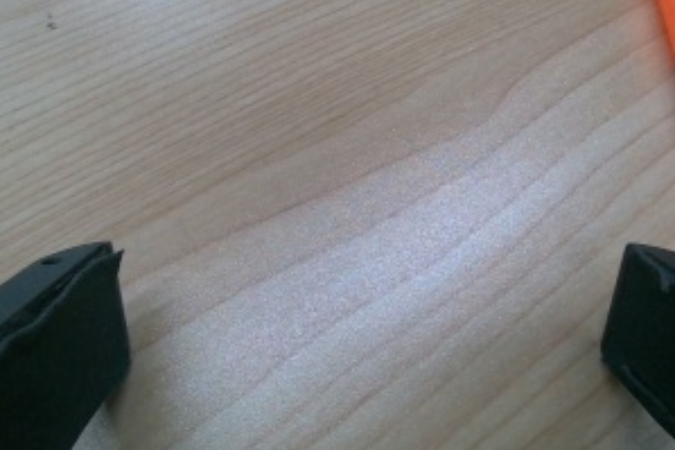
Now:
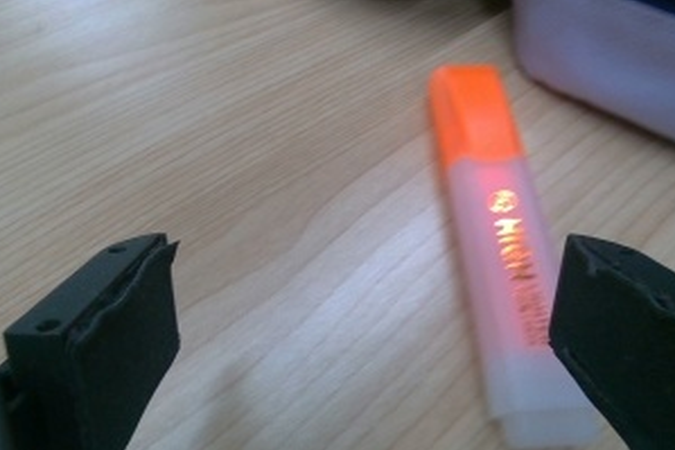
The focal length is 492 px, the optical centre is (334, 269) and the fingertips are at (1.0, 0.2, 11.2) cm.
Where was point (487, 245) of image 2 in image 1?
out of view
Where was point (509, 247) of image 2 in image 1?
out of view
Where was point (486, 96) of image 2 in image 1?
out of view
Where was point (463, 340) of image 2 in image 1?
out of view
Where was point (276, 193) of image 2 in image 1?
[465, 57]
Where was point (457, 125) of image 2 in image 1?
out of view
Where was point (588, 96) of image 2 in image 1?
out of view
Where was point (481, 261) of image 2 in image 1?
out of view
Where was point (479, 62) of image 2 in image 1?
out of view
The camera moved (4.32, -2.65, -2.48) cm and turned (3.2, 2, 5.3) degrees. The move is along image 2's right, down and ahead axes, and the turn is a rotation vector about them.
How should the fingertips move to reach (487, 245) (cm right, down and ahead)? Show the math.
Match in image 1: out of view, so can't triangulate
Estimated depth ≈ 13.4 cm
Right of the camera = (x − centre x) × depth / focal length = (487 − 334) × 13.4 / 492 = 4.2 cm
Down from the camera = (y − centre y) × depth / focal length = (245 − 269) × 13.4 / 492 = -0.7 cm
From the fingertips = (right, down, depth) − fingertips = (4.2, -0.7, 13.4) − (1.0, 0.2, 11.2) = (3.2, -0.9, 2.2) cm
Would the fingertips close on that exact spot? no
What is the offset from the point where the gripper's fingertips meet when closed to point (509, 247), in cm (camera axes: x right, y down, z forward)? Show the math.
Match in image 1: out of view, so can't triangulate
Estimated depth ≈ 13.2 cm
Right of the camera = (x − centre x) × depth / focal length = (509 − 334) × 13.2 / 492 = 4.7 cm
Down from the camera = (y − centre y) × depth / focal length = (247 − 269) × 13.2 / 492 = -0.6 cm
From the fingertips = (right, down, depth) − fingertips = (4.7, -0.6, 13.2) − (1.0, 0.2, 11.2) = (3.7, -0.8, 2.0) cm
Would the fingertips close on that exact spot? no
